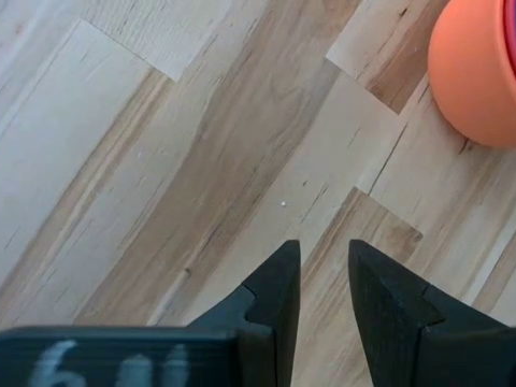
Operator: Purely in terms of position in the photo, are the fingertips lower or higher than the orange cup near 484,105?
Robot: lower
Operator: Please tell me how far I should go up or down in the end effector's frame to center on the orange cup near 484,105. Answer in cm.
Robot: up 4.3 cm
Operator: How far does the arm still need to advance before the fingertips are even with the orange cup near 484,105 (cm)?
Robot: 3.8 cm
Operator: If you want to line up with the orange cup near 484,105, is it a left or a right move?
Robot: right
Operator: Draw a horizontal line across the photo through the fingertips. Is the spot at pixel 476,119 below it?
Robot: no
